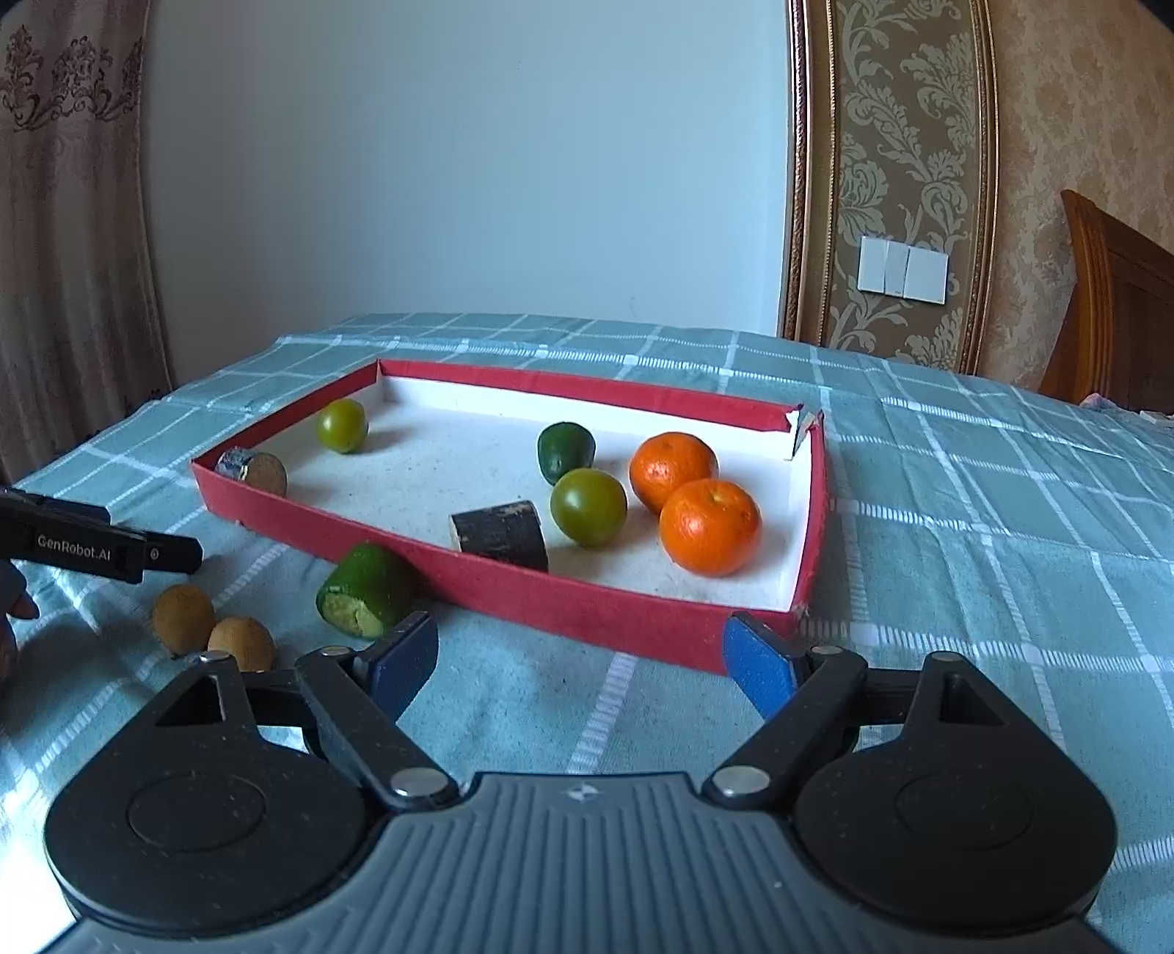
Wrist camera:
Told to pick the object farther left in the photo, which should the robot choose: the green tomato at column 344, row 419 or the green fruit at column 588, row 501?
the green tomato
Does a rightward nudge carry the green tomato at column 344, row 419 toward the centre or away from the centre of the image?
toward the centre
